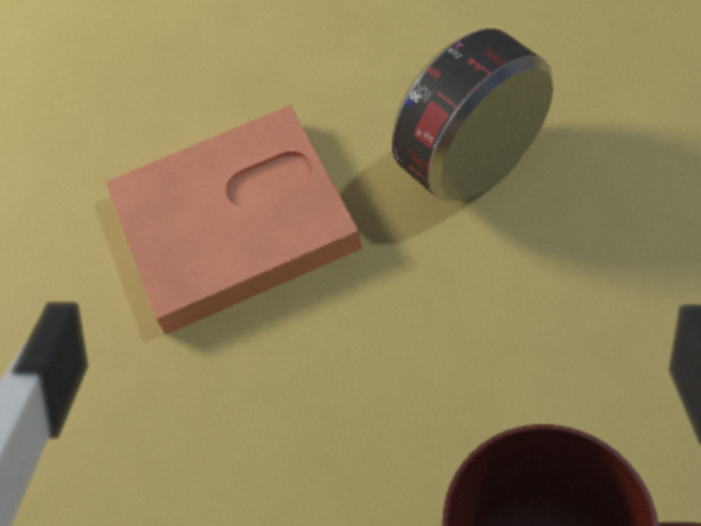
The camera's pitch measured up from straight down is 31 degrees.
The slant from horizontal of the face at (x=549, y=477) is 85 degrees.
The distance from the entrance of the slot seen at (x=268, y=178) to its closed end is 0.4 centimeters.
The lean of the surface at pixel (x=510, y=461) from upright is 4 degrees.
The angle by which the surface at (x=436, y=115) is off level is 42 degrees.
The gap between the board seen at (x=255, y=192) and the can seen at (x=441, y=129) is 3.4 centimeters.
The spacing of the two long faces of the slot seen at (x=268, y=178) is 2.6 centimeters.
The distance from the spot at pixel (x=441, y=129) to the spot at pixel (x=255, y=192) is 11.6 centimeters.
